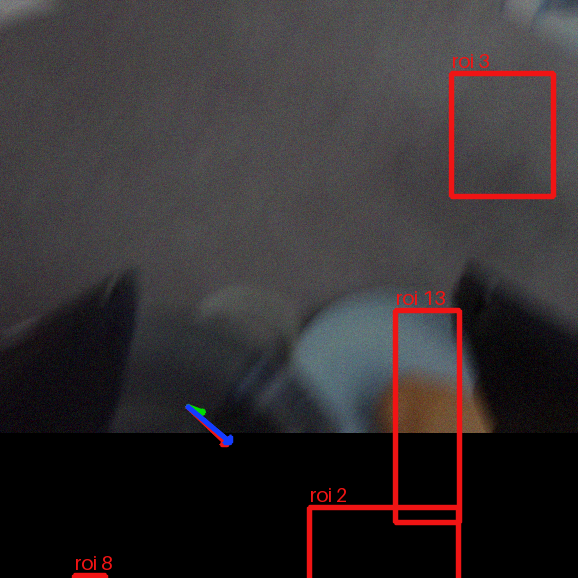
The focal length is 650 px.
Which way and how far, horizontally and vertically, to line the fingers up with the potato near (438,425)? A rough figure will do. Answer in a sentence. Adjust 4 inches right and 10 inches down.
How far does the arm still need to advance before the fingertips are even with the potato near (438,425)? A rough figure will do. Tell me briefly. About 9 inches, forward only.
